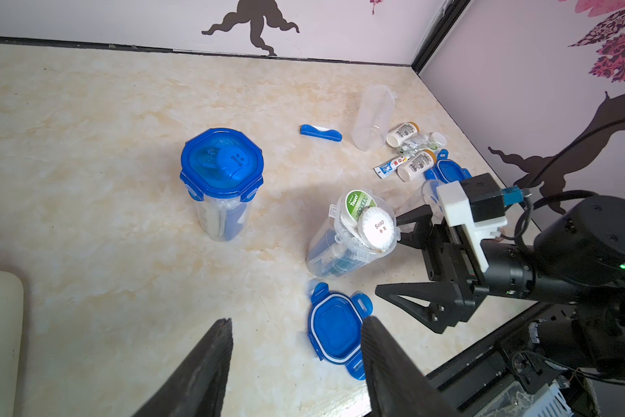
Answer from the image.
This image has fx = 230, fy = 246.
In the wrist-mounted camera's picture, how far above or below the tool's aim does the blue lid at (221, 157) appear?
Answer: 1.3 cm up
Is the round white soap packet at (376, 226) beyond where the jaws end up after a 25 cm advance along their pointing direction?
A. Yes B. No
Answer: B. No
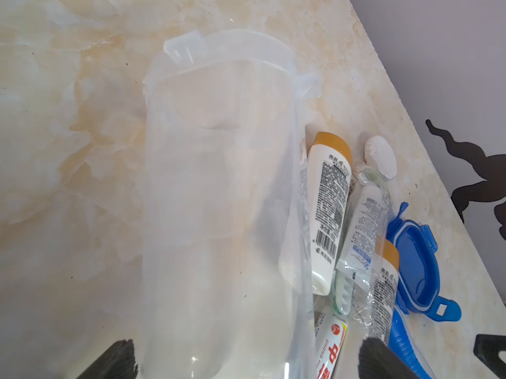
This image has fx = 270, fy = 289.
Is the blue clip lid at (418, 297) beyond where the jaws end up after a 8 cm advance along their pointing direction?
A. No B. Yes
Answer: B. Yes
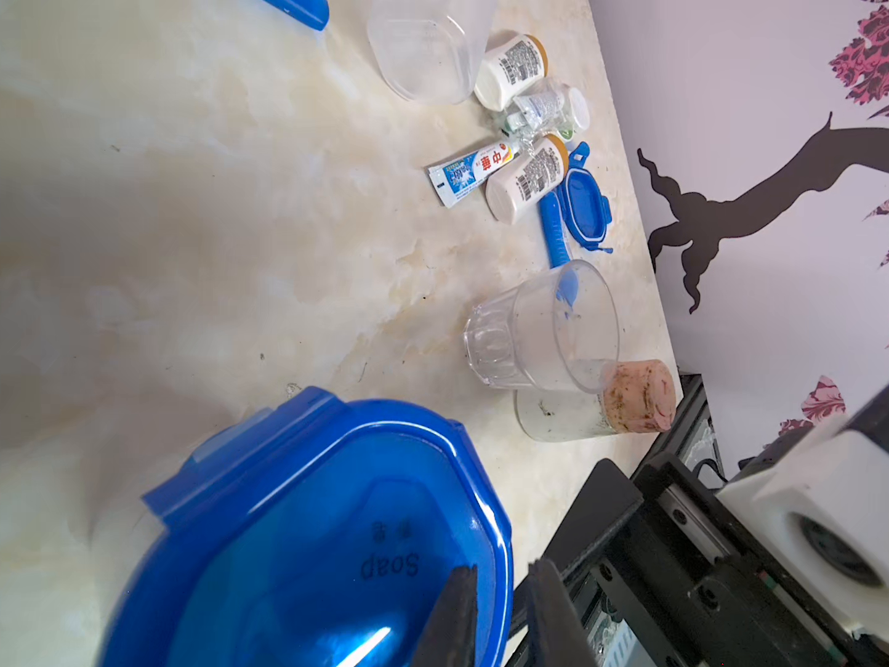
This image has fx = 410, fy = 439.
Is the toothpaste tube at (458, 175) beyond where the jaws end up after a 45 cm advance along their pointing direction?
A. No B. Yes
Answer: A. No
